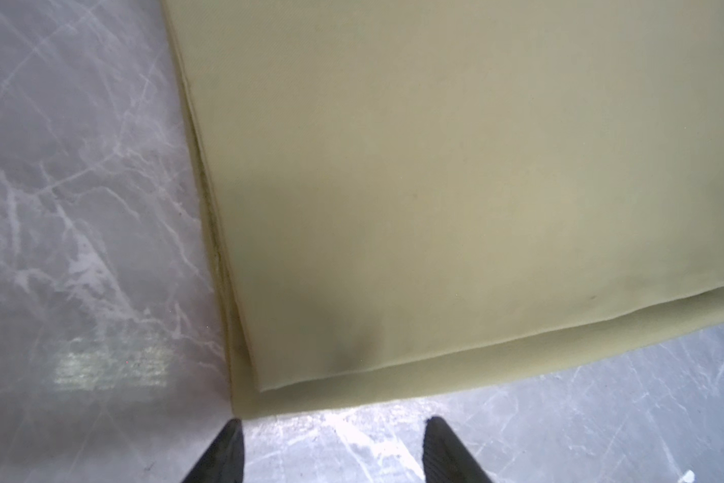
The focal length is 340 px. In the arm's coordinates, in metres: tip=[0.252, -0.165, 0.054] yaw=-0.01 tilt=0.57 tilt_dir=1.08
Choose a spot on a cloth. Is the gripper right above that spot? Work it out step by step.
Cloth: at (513, 147)
Spot straight below the gripper: (304, 386)
Gap right in the picture: about 0.084 m
Gap up in the picture: about 0.089 m
Picture right, in the arm's axes = (cos(yaw), sin(yaw)) = (cos(-0.01), sin(-0.01)) = (1.000, -0.010)
Picture up, in the arm's axes = (-sin(yaw), cos(yaw)) = (0.010, 1.000)
Move = gap right * picture right + gap up * picture up = 0.084 * (1.000, -0.010) + 0.089 * (0.010, 1.000) = (0.085, 0.088) m
Target = tip + move = (0.252, -0.165) + (0.085, 0.088) = (0.337, -0.077) m
Length of the move = sqrt(0.085^2 + 0.088^2) = 0.122 m
Lined up (within 0.02 m)? 0.122 >= 0.02, so no
